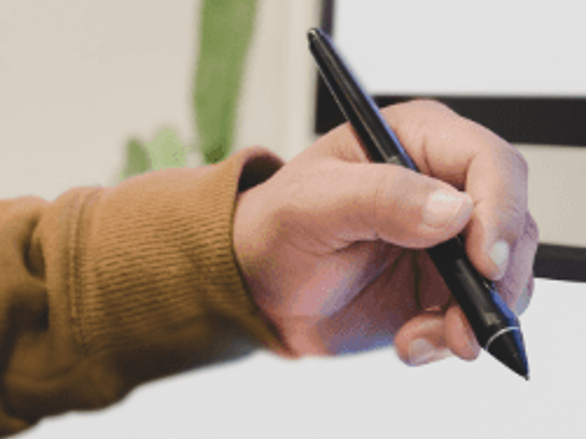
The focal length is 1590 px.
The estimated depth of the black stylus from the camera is 590 millimetres.
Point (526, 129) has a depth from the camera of 735 millimetres.
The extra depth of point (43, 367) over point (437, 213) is 161 millimetres.
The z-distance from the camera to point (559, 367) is 618 millimetres.
